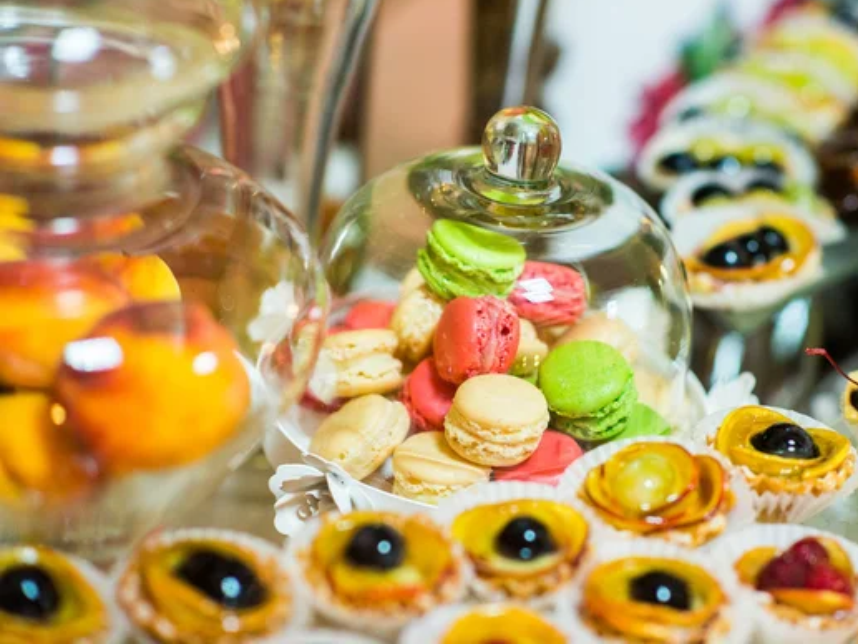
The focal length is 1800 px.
The span of the green macaron near 468,261 along its longest direction is 46 millimetres.
Along the camera's viewing axis, the green macaron near 468,261 is 781 millimetres out.
From where the picture was taken, the tartlet near 379,568 is about 625 millimetres away.
